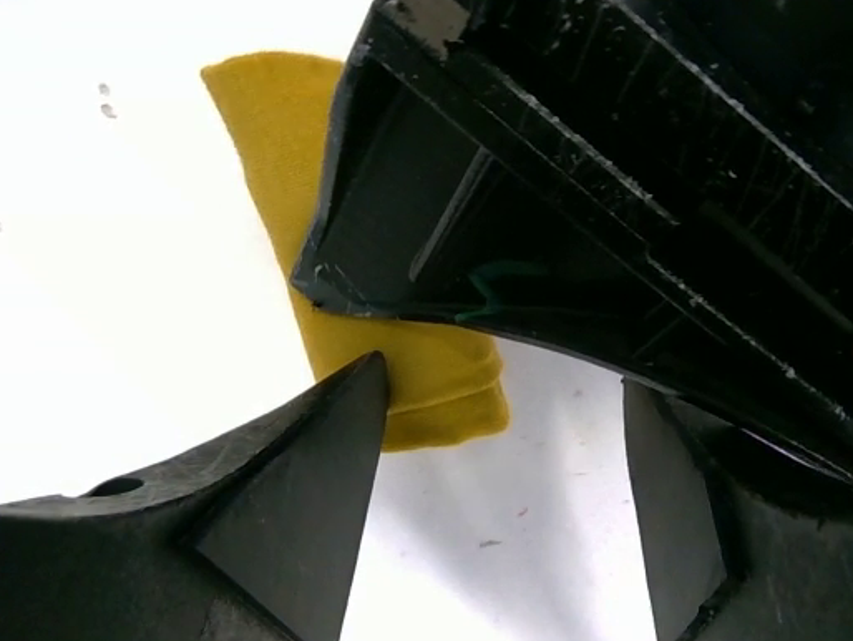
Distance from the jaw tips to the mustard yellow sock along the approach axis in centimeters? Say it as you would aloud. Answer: three centimetres
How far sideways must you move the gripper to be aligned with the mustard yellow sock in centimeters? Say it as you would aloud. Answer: five centimetres to the left
